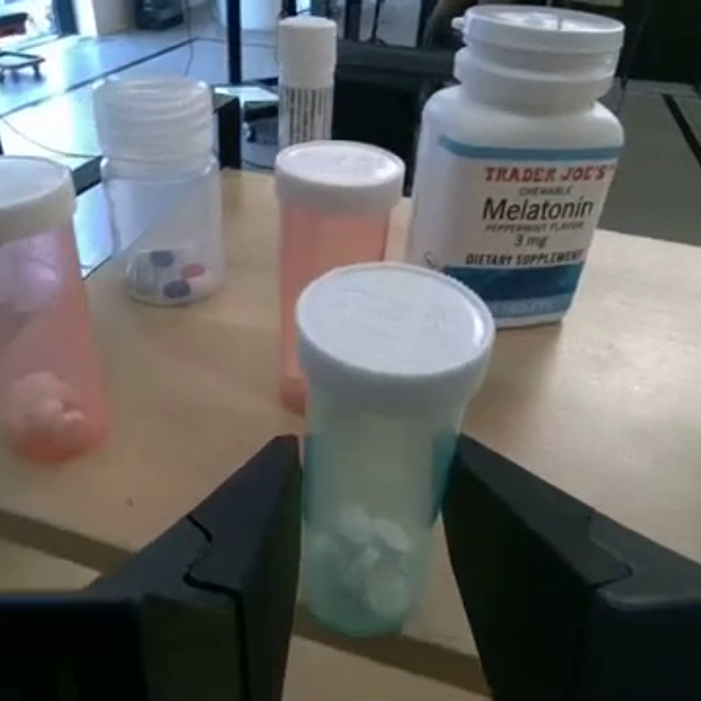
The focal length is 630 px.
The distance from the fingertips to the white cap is 32 millimeters.
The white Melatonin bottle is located 92 millimeters from the end effector's fingertips.
